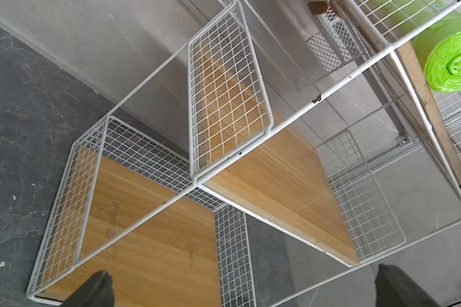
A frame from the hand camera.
### Swinging the camera right or left: which one points it more away from the green roll located at 456,47?
left

### From the camera's view, which side of the green roll located at 456,47, right or left, is farther from the gripper?
right

